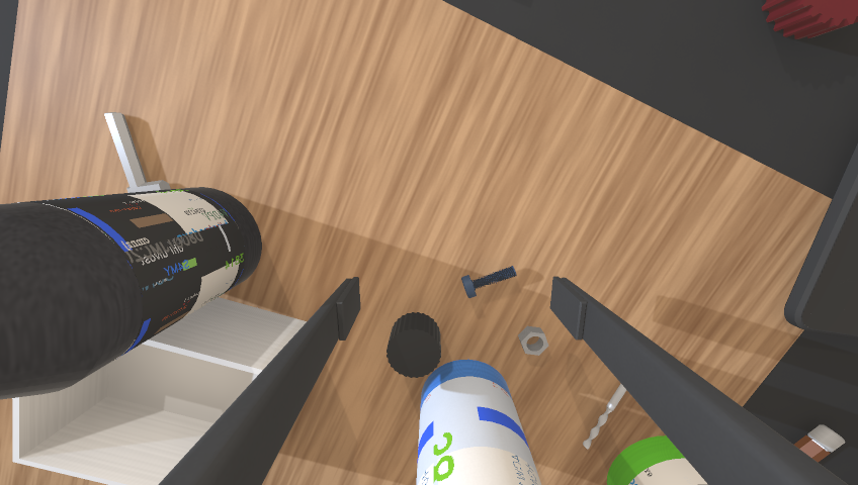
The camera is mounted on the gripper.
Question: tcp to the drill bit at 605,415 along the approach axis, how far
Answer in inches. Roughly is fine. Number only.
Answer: 1

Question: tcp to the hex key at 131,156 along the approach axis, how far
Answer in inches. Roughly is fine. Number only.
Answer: 1

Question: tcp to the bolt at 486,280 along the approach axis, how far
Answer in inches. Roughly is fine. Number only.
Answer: 1

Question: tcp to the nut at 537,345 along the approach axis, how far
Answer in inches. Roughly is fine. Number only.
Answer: 1

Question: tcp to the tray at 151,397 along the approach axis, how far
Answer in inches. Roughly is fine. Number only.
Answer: 1

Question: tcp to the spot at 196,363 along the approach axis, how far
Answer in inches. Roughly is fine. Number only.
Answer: 1

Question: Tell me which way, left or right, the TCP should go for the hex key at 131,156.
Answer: left

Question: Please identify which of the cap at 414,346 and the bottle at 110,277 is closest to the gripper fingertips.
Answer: cap

